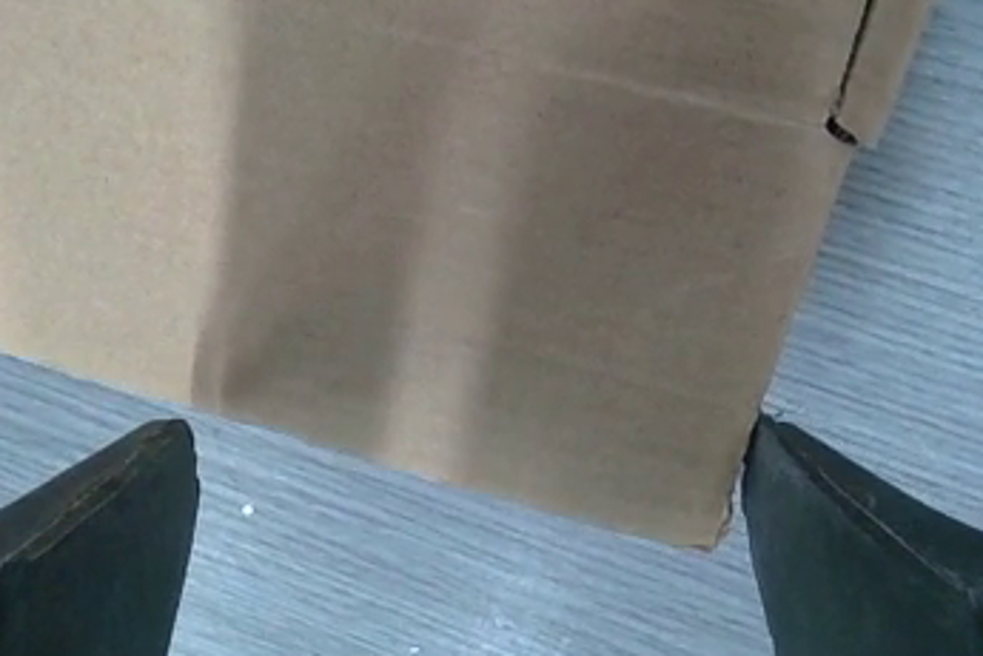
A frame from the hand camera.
> gripper to the box near (340, 24): go left or go right?
Left.
> distance from camera to the box near (340, 24), in centimetres?
12.8 cm.
